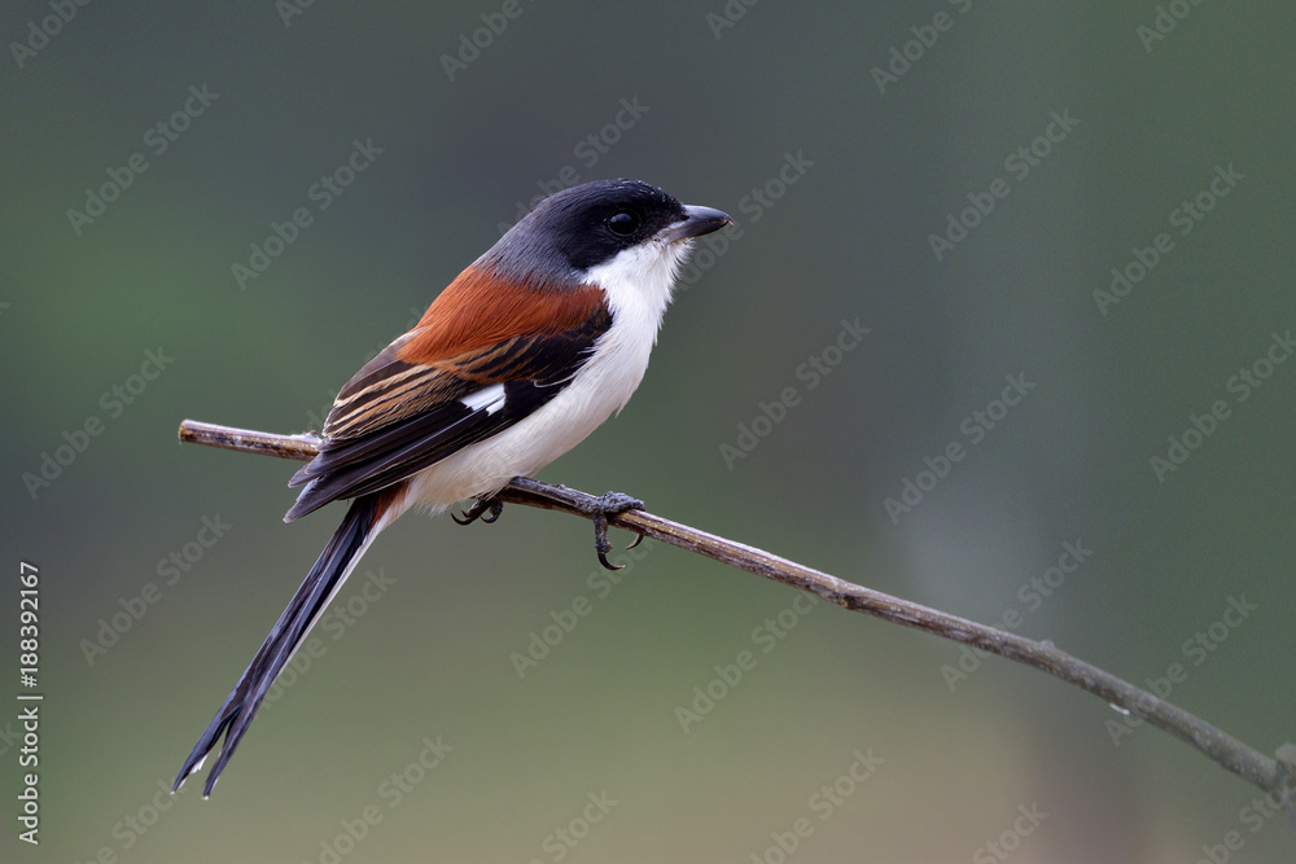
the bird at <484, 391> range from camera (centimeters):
34.7
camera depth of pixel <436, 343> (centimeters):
35.3
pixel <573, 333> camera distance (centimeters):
35.4
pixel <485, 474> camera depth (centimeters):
34.8
